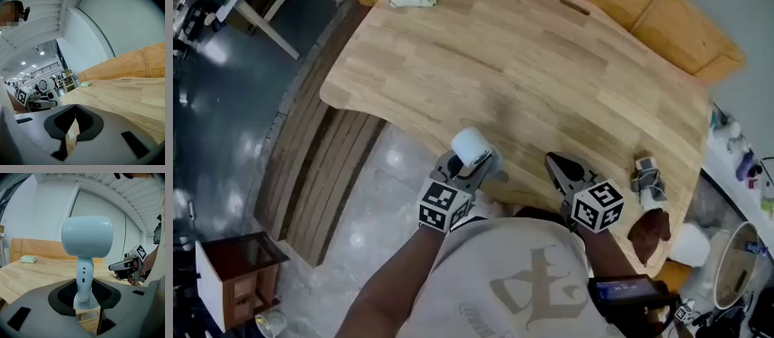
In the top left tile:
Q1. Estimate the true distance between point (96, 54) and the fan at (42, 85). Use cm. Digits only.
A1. 87.9

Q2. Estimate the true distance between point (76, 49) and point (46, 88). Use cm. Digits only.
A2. 141.2

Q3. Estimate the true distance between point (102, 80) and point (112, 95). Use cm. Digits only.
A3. 45.2

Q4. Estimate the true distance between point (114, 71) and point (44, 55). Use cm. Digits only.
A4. 711.4

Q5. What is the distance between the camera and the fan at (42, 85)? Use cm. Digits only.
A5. 15.6

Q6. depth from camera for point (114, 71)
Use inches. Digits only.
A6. 23.4

